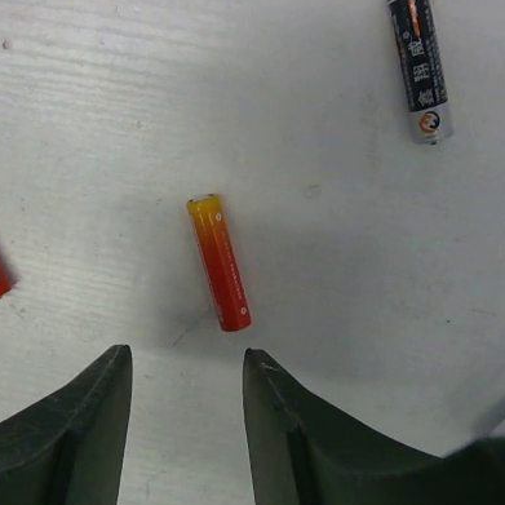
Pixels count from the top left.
> Give your best guess for how wide the red battery near (204, 211) is. Report lengths in cm.
The red battery near (204, 211): about 1.0 cm.
> how far away is the dark battery near (413, 23) from the camera in this shot
Report lengths in cm.
Depth: 13.1 cm.
> What is the depth value of the red battery near (204, 211), in cm?
It's roughly 15.2 cm from the lens.
> Give me a length estimate for the red battery near (204, 211). Report lengths in cm.
around 4.3 cm
